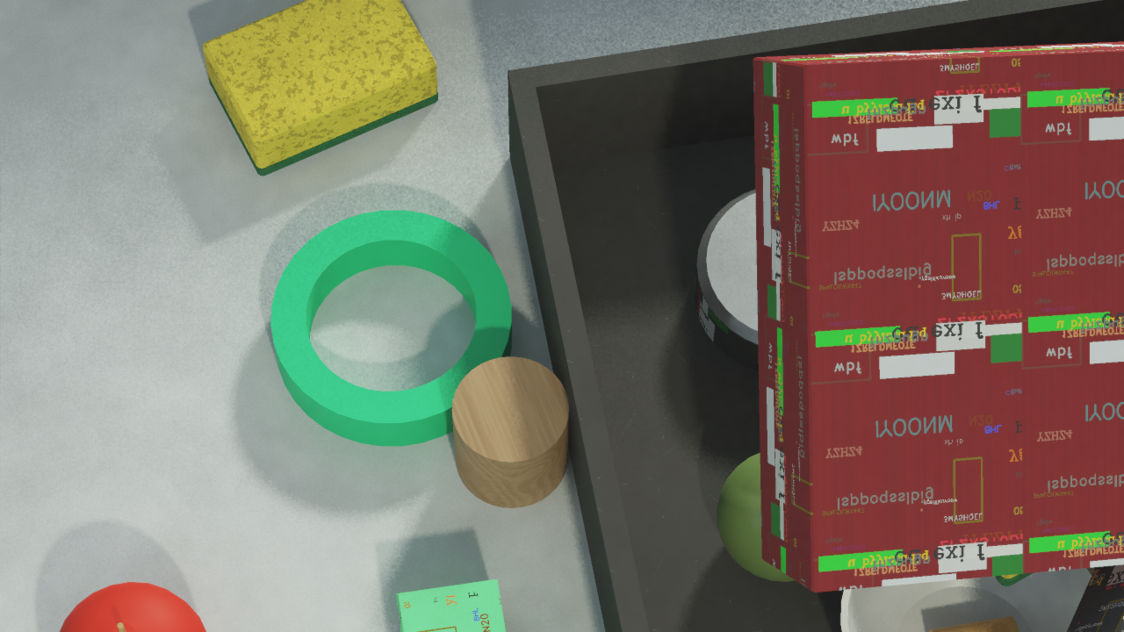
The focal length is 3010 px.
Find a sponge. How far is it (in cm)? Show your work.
Location: (319, 76)
Edge pixels: (226, 112), (417, 30)
Size in pixels = √((417 − 226)² + (112 − 30)²) = 208 px
Actual size ≈ 9.6 cm
Distance from the camera = focal length × actual size / size in pixels = 3010 × 9.6 / 208 = 138.9 cm
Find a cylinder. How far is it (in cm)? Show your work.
Location: (511, 432)
Edge pixels: (510, 356), (510, 507)
Size in pixels = 507 − 356 = 151 px
Actual size ≈ 6.8 cm
Distance from the camera = focal length × actual size / size in pixels = 3010 × 6.8 / 151 = 135.5 cm
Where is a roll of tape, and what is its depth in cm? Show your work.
Location: (361, 254)
Edge pixels: (314, 419), (460, 228)
Size in pixels = √((460 − 314)² + (419 − 228)²) = 240 px
Actual size ≈ 11.0 cm
Distance from the camera = focal length × actual size / size in pixels = 3010 × 11.0 / 240 = 138.0 cm
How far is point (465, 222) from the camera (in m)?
1.385
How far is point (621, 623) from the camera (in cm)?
121.4
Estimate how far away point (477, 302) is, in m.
1.339
